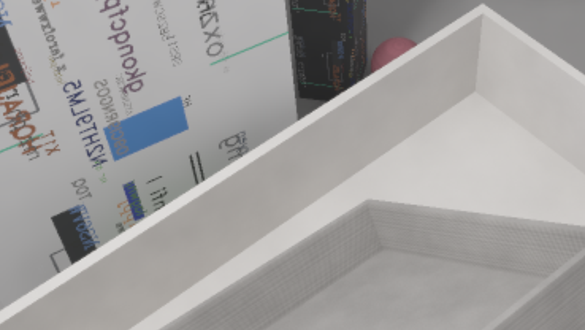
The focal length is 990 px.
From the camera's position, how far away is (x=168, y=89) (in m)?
0.56

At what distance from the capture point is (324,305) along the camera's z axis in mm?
533

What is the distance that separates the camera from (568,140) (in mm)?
646

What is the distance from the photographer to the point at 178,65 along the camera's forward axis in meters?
0.56

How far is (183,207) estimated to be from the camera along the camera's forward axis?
1.853 feet

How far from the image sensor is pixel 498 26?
2.116 feet

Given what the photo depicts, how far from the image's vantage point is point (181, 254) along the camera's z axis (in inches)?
23.22

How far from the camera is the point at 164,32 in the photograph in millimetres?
536

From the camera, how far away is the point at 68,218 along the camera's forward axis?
1.939 ft
